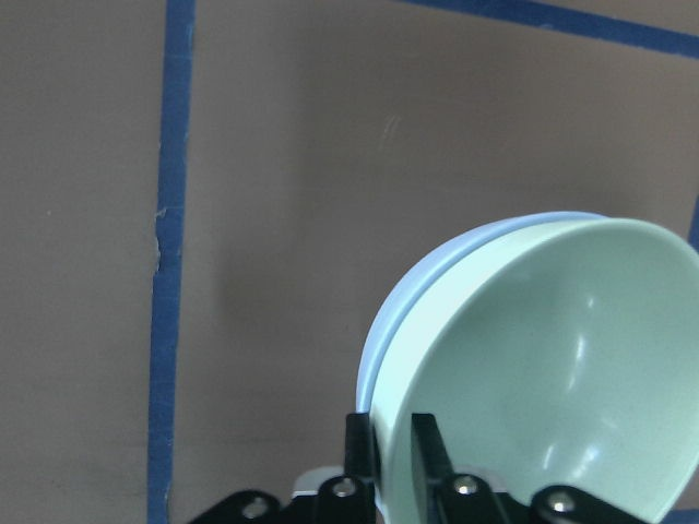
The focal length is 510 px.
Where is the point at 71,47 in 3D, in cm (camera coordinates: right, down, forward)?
(-9.8, -7.6, 17.7)

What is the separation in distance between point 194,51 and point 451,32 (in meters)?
0.100

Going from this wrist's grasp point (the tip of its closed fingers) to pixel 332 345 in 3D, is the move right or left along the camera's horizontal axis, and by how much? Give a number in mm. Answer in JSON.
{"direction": "left", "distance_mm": 21}

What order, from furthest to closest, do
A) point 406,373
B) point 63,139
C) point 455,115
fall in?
point 455,115
point 63,139
point 406,373

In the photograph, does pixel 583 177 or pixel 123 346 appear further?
pixel 583 177

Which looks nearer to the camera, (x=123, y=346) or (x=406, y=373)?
(x=406, y=373)

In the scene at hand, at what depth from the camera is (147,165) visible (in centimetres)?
18.9

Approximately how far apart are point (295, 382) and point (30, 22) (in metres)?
0.165

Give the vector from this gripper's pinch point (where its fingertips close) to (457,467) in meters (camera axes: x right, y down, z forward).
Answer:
(0.028, 0.022, 0.036)

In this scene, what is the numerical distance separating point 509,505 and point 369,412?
54mm

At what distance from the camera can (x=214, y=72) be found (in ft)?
0.616

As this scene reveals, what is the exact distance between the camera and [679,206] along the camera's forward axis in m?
0.239

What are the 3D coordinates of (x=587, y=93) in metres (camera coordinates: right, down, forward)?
(0.101, -0.074, 0.219)

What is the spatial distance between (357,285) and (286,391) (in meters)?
0.055

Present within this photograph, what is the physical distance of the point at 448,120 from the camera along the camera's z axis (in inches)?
8.20

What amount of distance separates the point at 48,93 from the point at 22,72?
1.0 centimetres

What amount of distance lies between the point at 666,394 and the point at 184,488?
0.200m

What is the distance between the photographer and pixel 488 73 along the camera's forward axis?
208 millimetres

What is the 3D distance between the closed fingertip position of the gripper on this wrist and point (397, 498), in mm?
16

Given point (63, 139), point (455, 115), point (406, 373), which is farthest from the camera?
point (455, 115)

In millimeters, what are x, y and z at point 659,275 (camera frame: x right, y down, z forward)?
(110, 4, 181)

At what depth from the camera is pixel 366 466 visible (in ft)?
0.412

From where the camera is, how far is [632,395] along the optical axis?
203 mm

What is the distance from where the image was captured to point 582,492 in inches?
4.26

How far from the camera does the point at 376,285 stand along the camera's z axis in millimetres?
215

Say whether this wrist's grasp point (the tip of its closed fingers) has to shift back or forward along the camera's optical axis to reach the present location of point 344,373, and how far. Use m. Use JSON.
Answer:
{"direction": "forward", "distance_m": 0.060}
